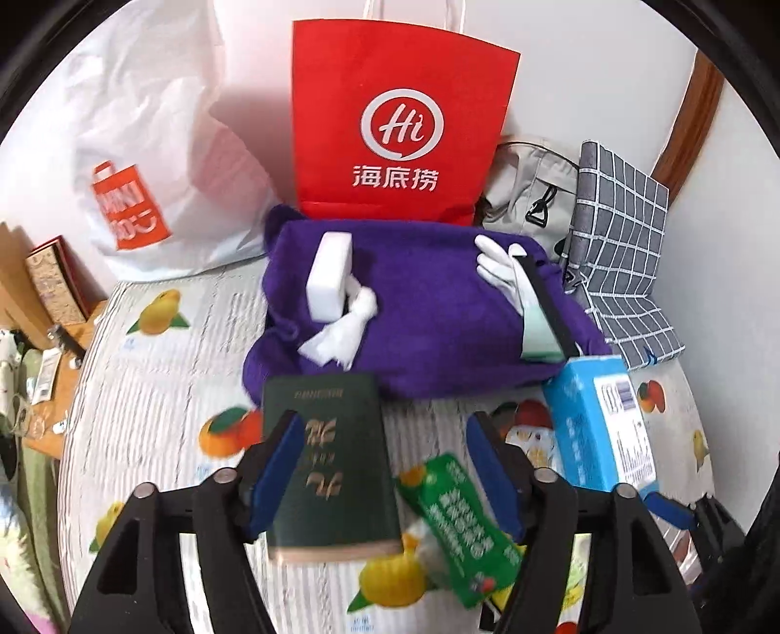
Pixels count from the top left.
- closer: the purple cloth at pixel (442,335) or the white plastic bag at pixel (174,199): the white plastic bag
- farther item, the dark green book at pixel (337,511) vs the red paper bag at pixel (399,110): the red paper bag
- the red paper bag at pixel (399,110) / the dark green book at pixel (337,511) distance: 34 cm
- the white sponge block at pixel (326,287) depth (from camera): 25 cm
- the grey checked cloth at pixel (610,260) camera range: 33 cm
